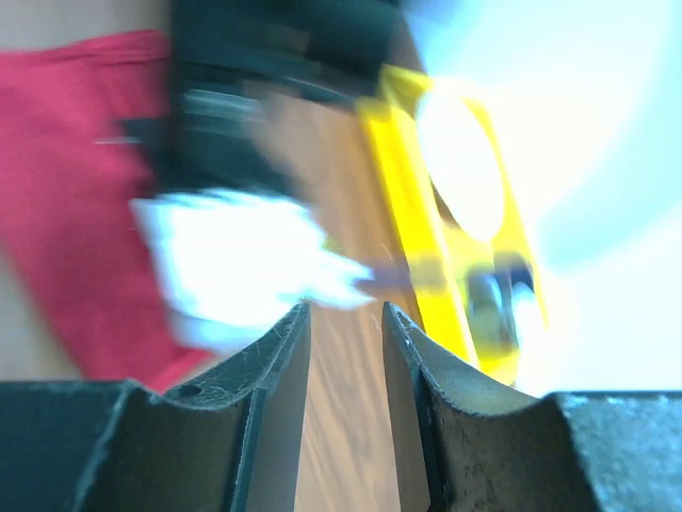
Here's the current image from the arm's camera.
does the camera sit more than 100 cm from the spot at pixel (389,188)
No
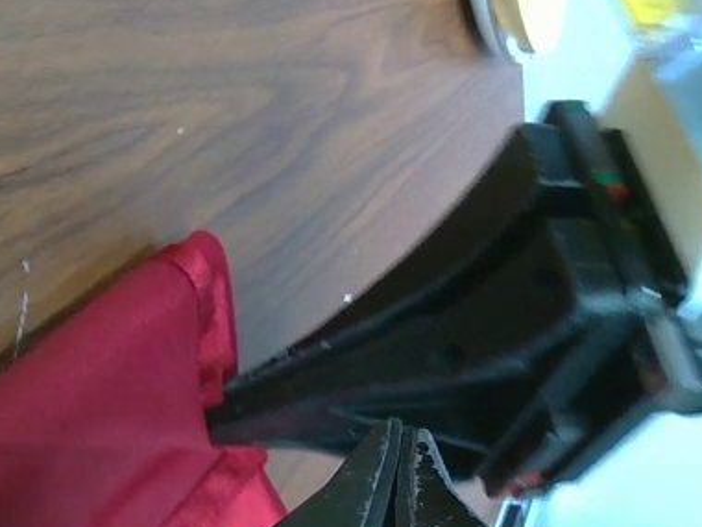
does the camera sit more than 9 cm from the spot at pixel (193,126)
Yes
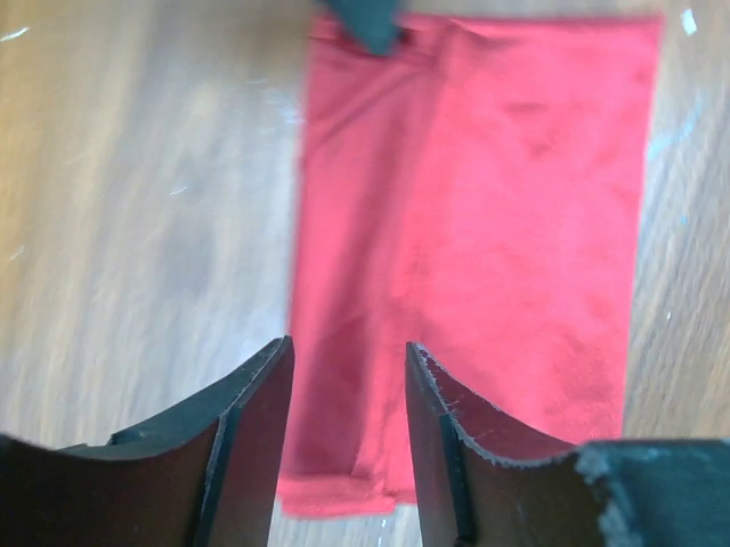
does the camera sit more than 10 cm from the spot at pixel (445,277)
Yes
